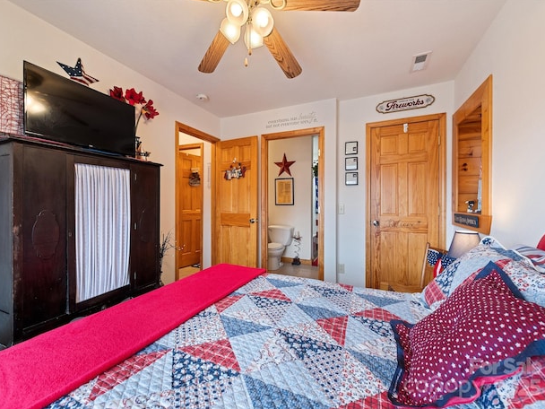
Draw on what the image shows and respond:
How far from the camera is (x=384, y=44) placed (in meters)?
2.06

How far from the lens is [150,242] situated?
219 centimetres

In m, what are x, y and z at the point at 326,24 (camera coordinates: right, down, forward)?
(0.41, -1.37, 1.82)

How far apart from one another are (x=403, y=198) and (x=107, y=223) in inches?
120

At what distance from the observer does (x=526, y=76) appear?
1364mm

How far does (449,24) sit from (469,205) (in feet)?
5.13

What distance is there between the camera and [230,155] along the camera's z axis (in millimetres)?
3717

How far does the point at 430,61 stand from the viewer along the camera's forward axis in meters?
2.30

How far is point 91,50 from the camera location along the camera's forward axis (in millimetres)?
2129

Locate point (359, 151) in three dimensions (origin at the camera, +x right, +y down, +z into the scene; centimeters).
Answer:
(112, -69, 309)

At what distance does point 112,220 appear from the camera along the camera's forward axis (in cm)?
188

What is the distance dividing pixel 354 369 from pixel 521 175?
155 cm

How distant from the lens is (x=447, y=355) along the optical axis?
2.04 feet

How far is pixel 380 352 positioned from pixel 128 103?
277 cm

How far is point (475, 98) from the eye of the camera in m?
2.06

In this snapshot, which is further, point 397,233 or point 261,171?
point 261,171

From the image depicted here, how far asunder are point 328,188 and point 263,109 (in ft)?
4.98

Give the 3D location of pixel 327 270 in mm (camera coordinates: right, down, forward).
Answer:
(722, 863, 3124)

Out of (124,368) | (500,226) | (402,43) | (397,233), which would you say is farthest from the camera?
(397,233)

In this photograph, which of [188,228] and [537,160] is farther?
[188,228]

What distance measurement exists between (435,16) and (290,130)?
1.92 m

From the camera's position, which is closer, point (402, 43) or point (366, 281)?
point (402, 43)

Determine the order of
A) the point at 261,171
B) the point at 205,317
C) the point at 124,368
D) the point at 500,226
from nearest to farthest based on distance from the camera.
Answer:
the point at 124,368 < the point at 205,317 < the point at 500,226 < the point at 261,171
